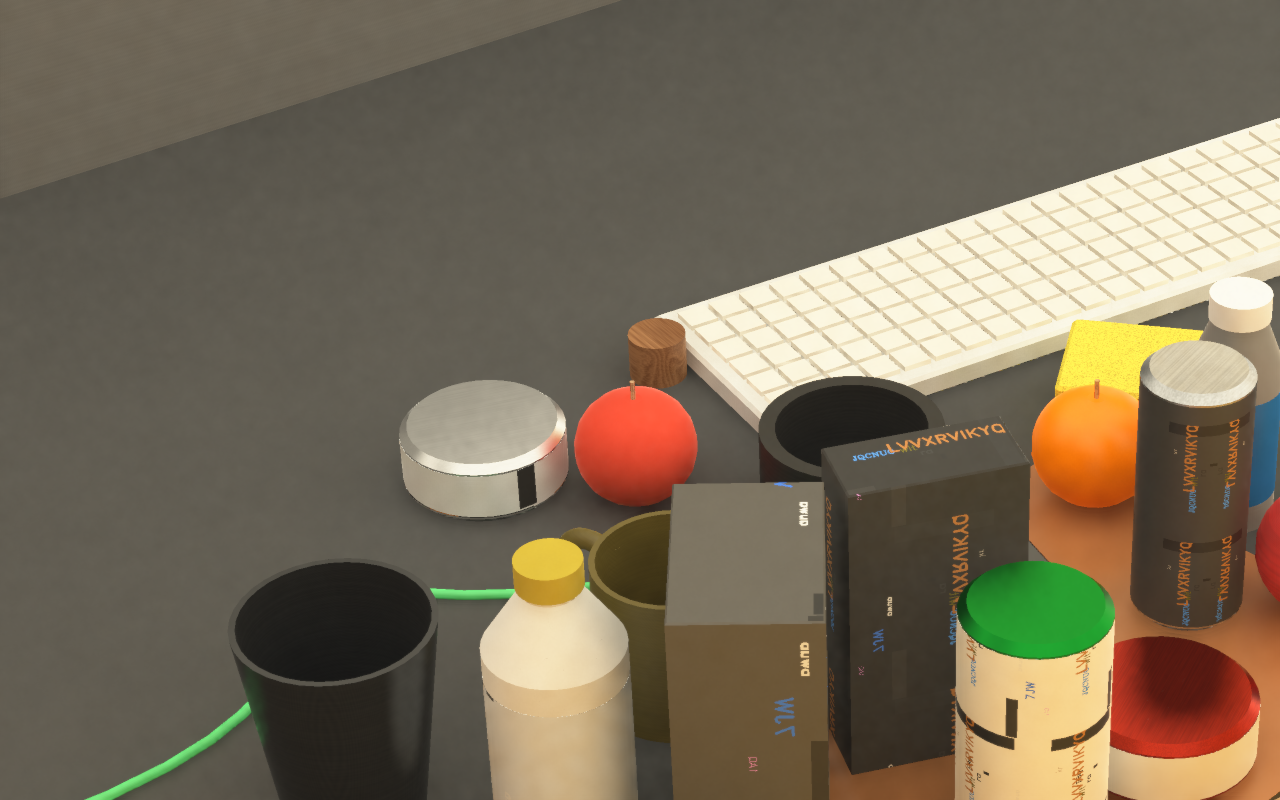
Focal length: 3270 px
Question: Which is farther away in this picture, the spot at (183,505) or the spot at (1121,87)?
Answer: the spot at (1121,87)

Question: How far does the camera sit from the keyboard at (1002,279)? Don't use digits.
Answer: one hundred seventy-nine centimetres

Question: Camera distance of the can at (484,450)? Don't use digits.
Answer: one hundred sixty-four centimetres

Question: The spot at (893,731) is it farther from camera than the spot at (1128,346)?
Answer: no

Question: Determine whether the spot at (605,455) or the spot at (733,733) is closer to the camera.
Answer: the spot at (733,733)

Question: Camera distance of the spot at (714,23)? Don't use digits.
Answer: two hundred ten centimetres

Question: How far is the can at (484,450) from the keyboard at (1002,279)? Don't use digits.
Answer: thirty-three centimetres

